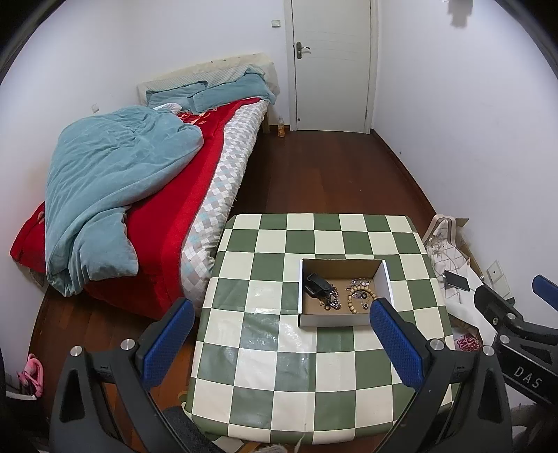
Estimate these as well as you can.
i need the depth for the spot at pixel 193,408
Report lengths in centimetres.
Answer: 28.4 centimetres.
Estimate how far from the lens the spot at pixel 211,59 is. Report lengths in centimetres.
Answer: Estimated at 156.6 centimetres.
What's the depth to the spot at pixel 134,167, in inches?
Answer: Approximately 24.7 inches.
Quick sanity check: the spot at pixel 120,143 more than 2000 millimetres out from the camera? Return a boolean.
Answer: false
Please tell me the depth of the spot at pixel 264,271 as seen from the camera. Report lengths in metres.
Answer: It's about 0.499 metres away.
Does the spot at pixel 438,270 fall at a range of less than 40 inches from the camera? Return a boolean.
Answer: true
